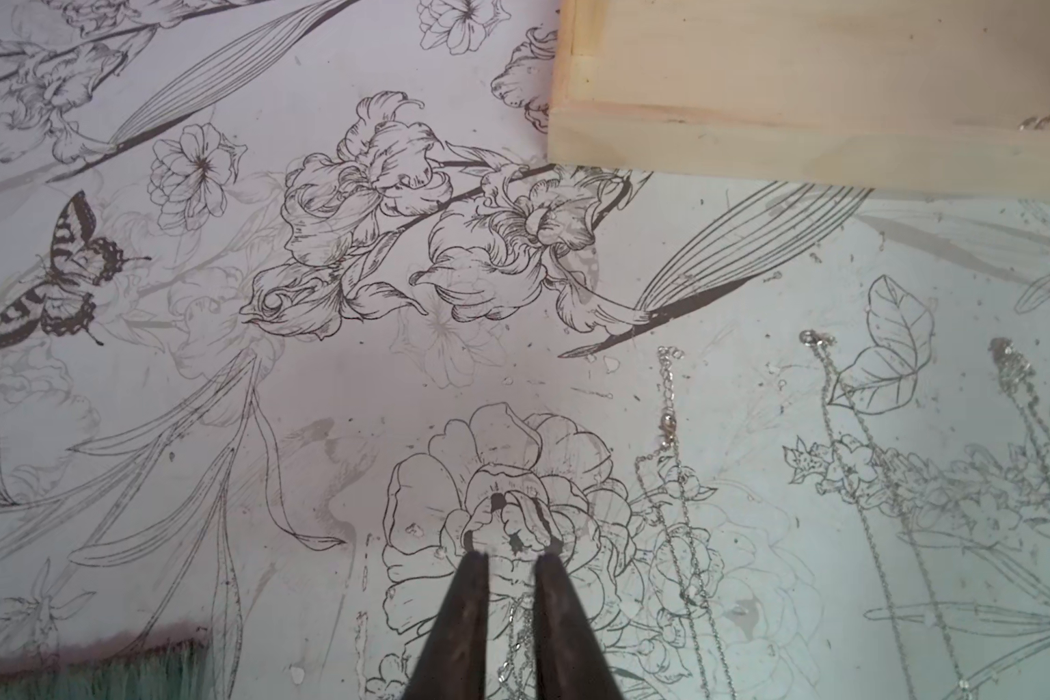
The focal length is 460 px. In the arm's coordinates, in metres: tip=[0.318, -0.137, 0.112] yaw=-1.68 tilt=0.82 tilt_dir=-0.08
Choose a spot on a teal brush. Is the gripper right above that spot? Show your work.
Teal brush: pixel (132, 695)
Where the gripper would land: (523, 536)
Error right in the picture ≈ -0.148 m
Error up in the picture ≈ -0.050 m
Picture right, in the arm's axes = (cos(yaw), sin(yaw)) = (cos(-1.68), sin(-1.68)) = (-0.109, -0.994)
Picture up, in the arm's axes = (-sin(yaw), cos(yaw)) = (0.994, -0.109)
Move = error right × picture right + error up × picture up = -0.148 × (-0.109, -0.994) + (-0.050) × (0.994, -0.109) = (-0.034, 0.153) m
Goal = tip + move = (0.318, -0.137) + (-0.034, 0.153) = (0.284, 0.016) m
Length of the move = √((-0.034)² + 0.153²) = 0.157 m
Lined up (within 0.02 m)? 0.157 ≥ 0.02, so no
